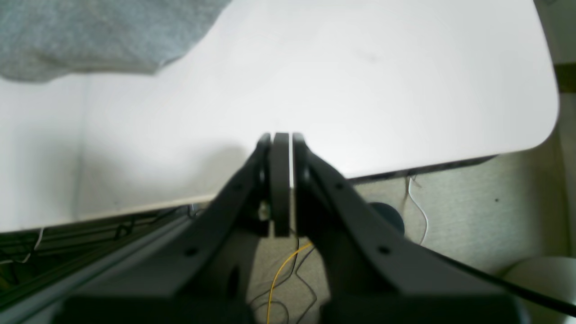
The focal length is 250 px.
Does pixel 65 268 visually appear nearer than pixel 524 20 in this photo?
No

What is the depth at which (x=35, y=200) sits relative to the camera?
15.3cm

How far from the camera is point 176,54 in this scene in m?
0.166

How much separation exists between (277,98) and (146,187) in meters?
0.107

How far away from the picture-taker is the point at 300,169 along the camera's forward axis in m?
0.094

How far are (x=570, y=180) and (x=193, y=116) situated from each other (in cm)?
165.0

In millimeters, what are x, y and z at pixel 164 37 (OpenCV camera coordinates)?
(-84, -85, 165)

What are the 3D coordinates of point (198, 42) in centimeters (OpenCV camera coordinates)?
(-6.3, -8.4, 17.3)

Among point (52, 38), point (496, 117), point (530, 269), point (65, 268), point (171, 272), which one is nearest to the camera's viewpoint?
point (171, 272)

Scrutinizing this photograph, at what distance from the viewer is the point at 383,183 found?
101.1 centimetres

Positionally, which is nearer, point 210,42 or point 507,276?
point 210,42

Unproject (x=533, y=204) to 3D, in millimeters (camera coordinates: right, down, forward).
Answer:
(1102, 189, 1095)

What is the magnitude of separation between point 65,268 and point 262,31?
37.6 centimetres

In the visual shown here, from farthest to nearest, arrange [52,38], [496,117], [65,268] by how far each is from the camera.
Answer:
[65,268], [496,117], [52,38]

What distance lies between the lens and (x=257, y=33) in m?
0.179

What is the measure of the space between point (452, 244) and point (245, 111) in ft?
3.905

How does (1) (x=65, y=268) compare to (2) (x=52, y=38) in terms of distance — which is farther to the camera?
(1) (x=65, y=268)

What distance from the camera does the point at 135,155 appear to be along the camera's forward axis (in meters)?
0.163

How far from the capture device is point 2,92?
0.154m

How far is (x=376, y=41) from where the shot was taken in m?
0.190

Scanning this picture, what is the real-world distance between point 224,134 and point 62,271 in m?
0.308

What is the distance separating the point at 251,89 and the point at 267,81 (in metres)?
0.013

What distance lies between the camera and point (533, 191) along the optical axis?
1100 millimetres
